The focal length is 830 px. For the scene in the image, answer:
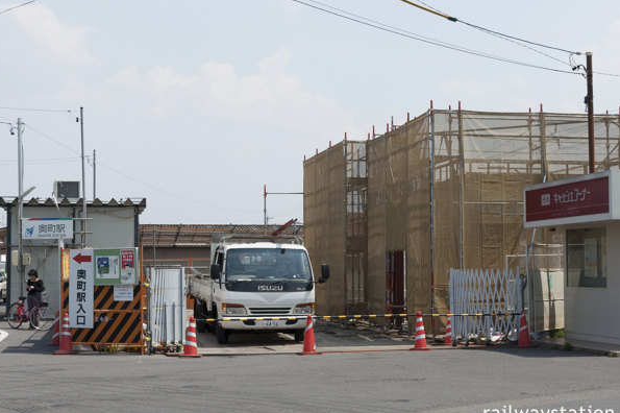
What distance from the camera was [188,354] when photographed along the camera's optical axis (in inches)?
640

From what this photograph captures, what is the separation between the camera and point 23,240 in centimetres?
2903

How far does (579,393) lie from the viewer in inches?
427

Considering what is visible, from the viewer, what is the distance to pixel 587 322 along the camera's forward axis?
1827 cm

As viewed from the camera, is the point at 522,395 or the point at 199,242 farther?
the point at 199,242

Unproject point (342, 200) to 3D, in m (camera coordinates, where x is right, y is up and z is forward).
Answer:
(1.03, 0.18, 26.39)

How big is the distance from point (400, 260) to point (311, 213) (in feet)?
26.4

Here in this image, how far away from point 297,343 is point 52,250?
13.2 meters

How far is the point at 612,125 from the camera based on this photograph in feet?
73.1

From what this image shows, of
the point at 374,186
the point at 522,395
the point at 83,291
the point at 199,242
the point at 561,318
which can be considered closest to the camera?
the point at 522,395

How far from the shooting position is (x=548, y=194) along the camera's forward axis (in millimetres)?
18477

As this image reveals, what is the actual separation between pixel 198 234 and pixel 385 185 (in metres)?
27.0

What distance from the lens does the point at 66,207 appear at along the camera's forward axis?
29.9m

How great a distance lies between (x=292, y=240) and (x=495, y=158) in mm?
5580

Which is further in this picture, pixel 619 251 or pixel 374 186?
pixel 374 186

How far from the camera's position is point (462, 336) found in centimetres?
1895

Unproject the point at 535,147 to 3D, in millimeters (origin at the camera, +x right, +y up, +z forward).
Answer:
(5766, 1508, 21117)

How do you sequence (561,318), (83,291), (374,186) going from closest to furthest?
1. (83,291)
2. (561,318)
3. (374,186)

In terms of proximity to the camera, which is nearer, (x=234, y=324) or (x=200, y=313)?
(x=234, y=324)

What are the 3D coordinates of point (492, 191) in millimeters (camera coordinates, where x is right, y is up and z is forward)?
(4548, 377, 20559)

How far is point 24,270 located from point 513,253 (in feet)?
55.9

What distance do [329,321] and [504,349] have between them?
10.1 metres

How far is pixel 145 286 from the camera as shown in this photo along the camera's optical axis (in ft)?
55.9
